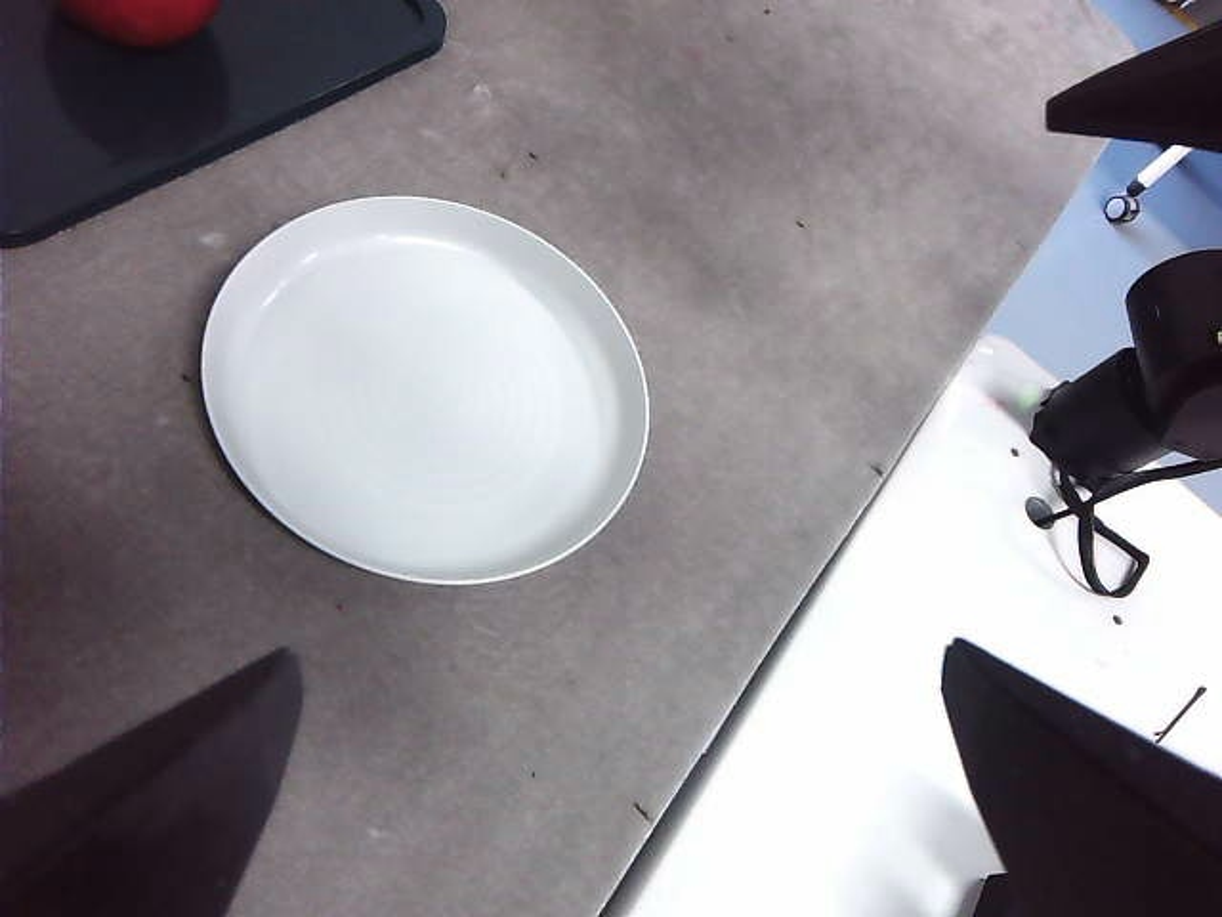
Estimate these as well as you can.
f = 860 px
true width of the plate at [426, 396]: 0.19 meters.
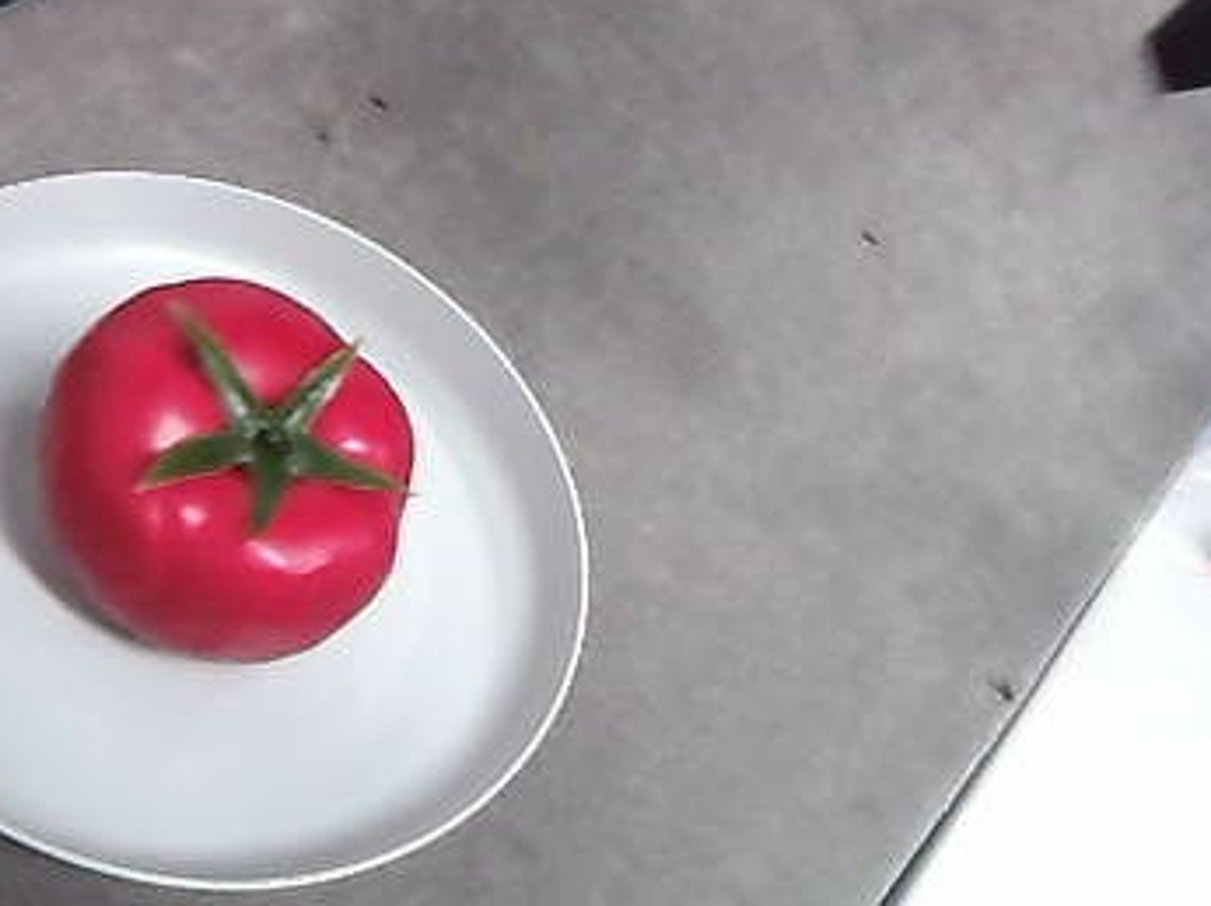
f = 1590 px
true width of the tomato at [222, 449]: 0.08 meters.
